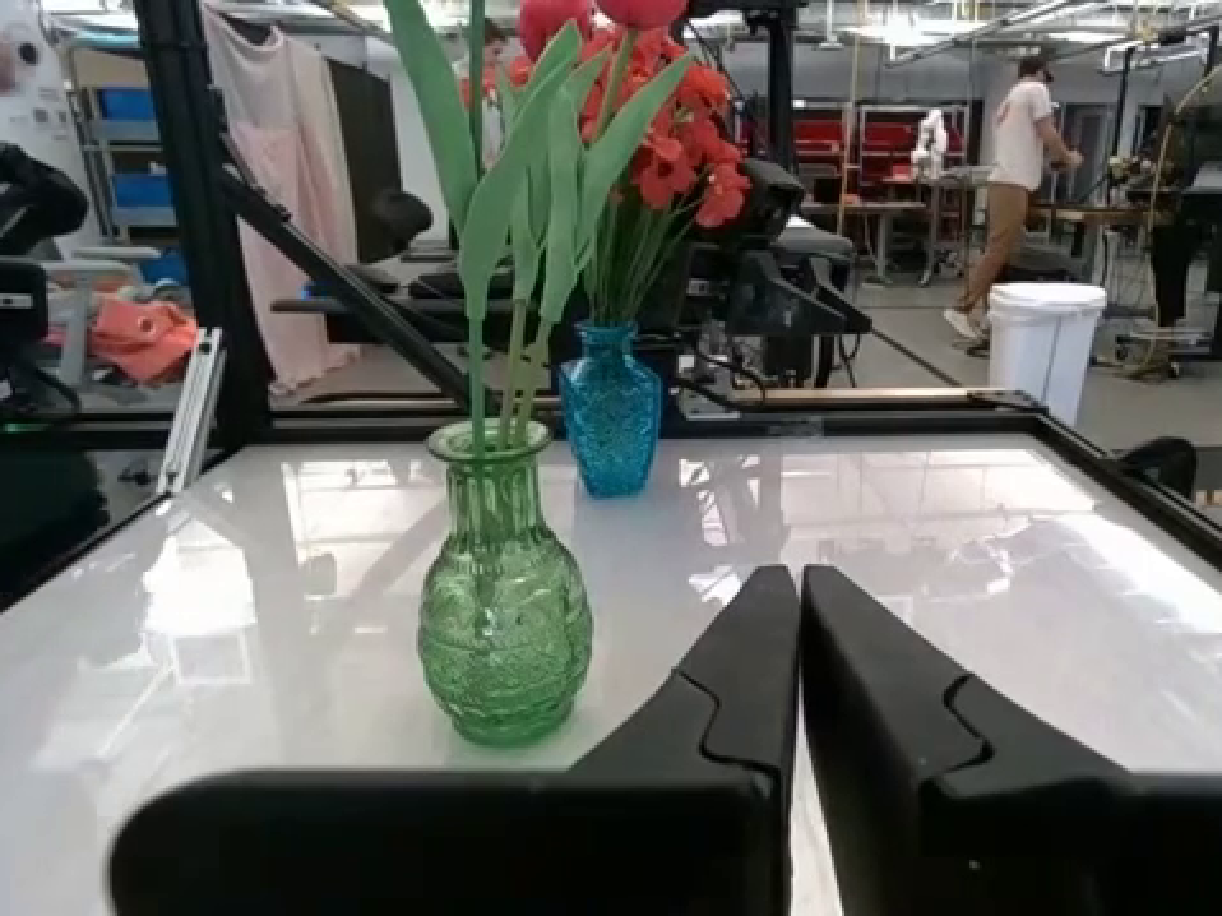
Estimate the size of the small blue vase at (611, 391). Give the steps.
True span ~ 12.8 cm
Endpoints: (611, 325), (611, 496)
Apparent span = 496 - 325 = 171 px
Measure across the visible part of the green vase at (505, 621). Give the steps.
True span ~ 12.7 cm
Endpoints: (505, 450), (505, 743)
Apparent span = 743 - 450 = 293 px
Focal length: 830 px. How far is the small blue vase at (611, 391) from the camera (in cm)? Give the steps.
Distance = focal length * true span / apparent span = 830 * 12.8 / 171 = 62.1 cm
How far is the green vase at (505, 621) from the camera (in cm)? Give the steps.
Distance = focal length * true span / apparent span = 830 * 12.7 / 293 = 36.0 cm
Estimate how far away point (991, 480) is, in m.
0.674
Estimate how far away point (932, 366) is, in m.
4.309
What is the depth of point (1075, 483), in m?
0.675
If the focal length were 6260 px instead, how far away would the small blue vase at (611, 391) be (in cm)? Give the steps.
Distance = focal length * true span / apparent span = 6260 * 12.8 / 171 = 468.6 cm
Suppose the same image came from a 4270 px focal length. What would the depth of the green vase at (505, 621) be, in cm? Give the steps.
Distance = focal length * true span / apparent span = 4270 * 12.7 / 293 = 185.1 cm
